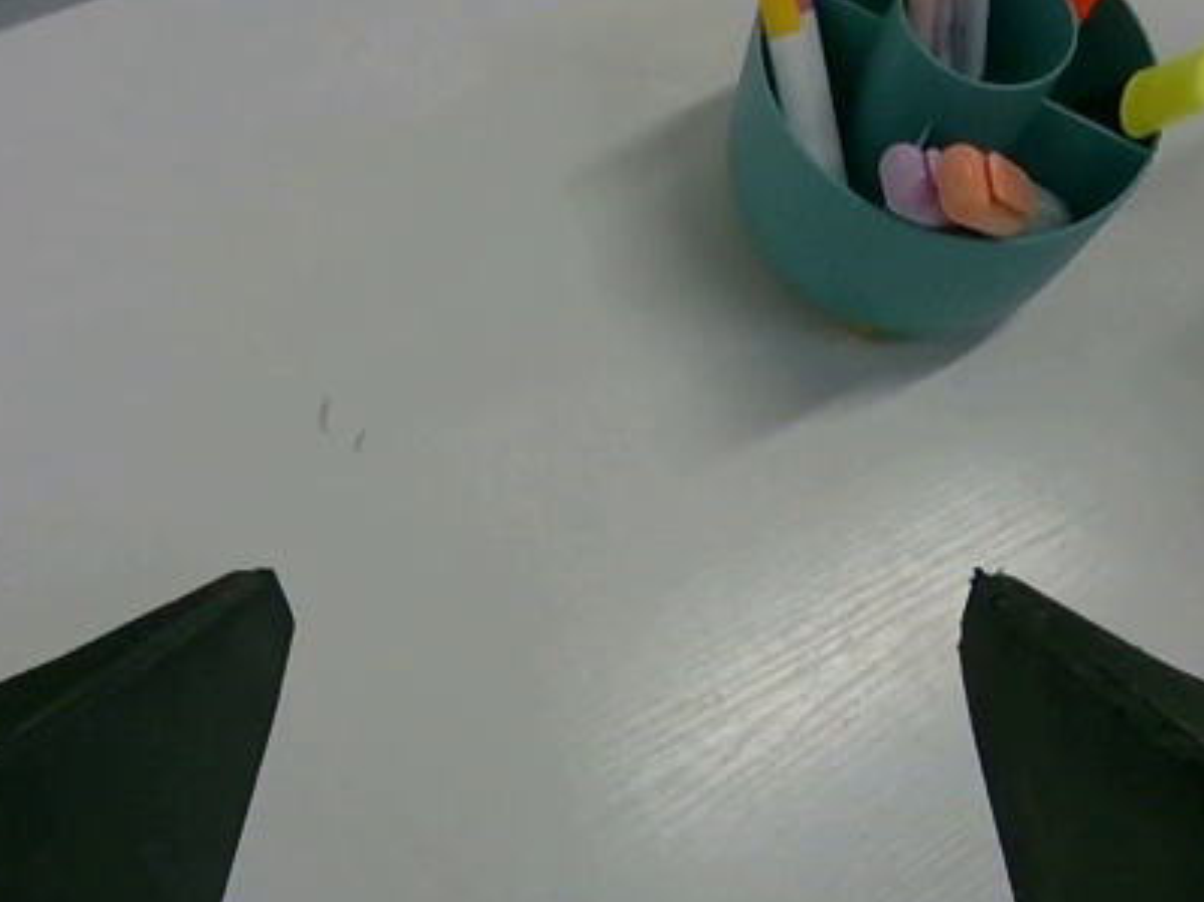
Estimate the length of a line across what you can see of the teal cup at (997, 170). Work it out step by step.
Physical size ≈ 12.0 cm
Endpoints: (825, 45), (1091, 239)
Apparent size = √((1091 - 825)² + (239 - 45)²) = 329 px
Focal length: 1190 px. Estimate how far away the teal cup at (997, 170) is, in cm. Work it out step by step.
Distance from the camera = focal length · physical size / apparent size = 1190 · 12.0 / 329 = 43.4 cm
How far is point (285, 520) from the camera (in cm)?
42.2
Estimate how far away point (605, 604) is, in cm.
42.6
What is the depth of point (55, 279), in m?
0.444
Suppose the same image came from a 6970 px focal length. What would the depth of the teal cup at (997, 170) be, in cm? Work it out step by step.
Distance from the camera = focal length · physical size / apparent size = 6970 · 12.0 / 329 = 254.2 cm
